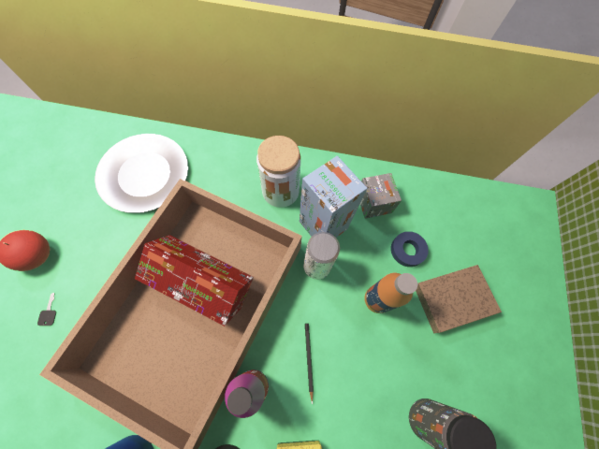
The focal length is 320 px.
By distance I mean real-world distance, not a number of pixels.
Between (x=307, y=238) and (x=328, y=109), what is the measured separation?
40.4cm

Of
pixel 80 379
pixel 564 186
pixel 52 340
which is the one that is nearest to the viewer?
pixel 80 379

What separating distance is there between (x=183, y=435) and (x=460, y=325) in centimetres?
50.1

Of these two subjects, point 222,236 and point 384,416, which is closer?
point 384,416

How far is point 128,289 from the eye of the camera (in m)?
0.596

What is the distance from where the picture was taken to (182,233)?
65.2 centimetres

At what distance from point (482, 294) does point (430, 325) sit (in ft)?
0.368

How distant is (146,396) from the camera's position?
1.791ft

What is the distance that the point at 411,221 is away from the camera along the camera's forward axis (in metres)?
0.680

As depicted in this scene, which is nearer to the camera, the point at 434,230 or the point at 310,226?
the point at 310,226

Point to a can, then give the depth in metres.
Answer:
(321,254), 0.509 metres

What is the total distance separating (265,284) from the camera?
62.0cm

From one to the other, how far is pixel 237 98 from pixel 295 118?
17.0 cm

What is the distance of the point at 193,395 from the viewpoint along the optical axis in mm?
549

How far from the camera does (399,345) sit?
0.590 metres

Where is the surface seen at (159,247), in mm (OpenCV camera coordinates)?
(-239, 39, 549)

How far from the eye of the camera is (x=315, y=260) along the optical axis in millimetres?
508

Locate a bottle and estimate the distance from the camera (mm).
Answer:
(390, 292), 491 mm

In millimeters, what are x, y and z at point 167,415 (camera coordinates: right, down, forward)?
(-221, 319, 536)

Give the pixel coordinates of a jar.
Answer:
[279,170]
